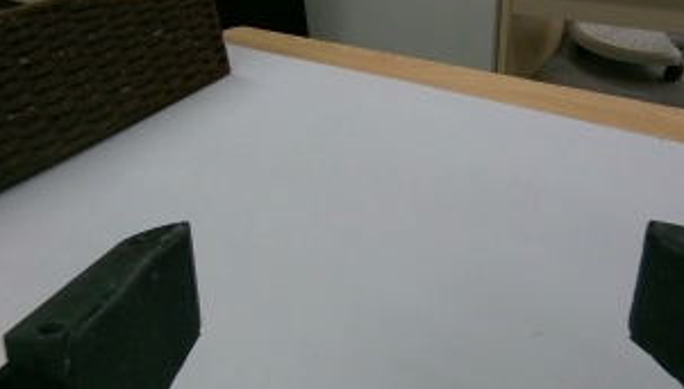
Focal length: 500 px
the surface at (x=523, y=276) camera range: 27.6 cm
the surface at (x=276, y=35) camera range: 68.1 cm
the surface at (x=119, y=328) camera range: 7.2 cm
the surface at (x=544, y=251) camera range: 28.9 cm
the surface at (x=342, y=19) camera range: 170.4 cm
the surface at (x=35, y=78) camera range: 41.2 cm
